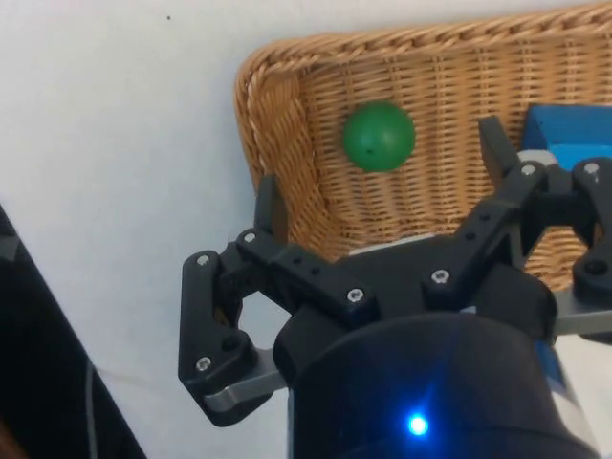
Q1. Tell me the distance between the camera and the spot at pixel <247, 120>. (Unit: inches) Just the number.
A1. 12.9

Q2. Which object, the spot at pixel <6, 86> or the spot at pixel <505, 59>, has more distance to the camera?
A2. spot at pixel <6, 86>

Q3. Determine whether the spot at pixel <103, 201> or the spot at pixel <518, 94> is closer to the camera.
A3. spot at pixel <518, 94>

Q4. Based on this photo, what's the distance between the spot at pixel <469, 16> and the spot at pixel <518, 94>, in inches? Just the number.
A4. 2.2

Q5. Camera distance of the spot at pixel <27, 147>, in inches? Just the number.
A5. 17.1

Q6. Estimate how far the spot at pixel <27, 147> lies from the spot at pixel <505, 59> in the physical scene. (Unit: inches) Just the number.
A6. 13.3

Q7. What depth does the camera see the spot at pixel <469, 16> at, in inches? Just the number.
A7. 13.7

